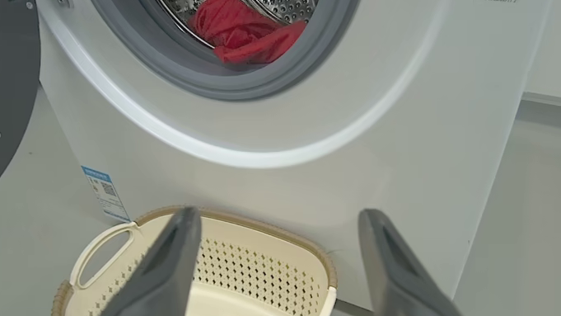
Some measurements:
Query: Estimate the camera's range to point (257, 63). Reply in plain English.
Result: Seen from the camera, point (257, 63) lies at a depth of 469 millimeters.
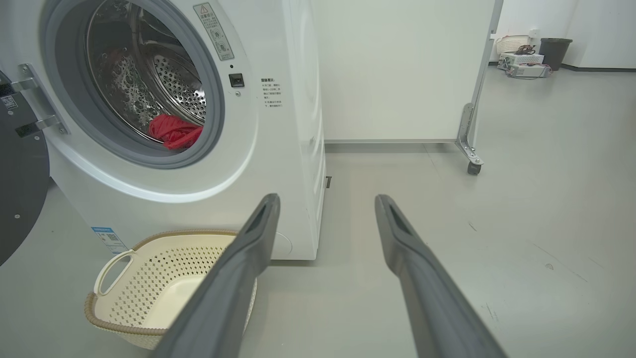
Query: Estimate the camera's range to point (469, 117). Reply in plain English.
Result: Seen from the camera, point (469, 117) lies at a depth of 971 millimeters.
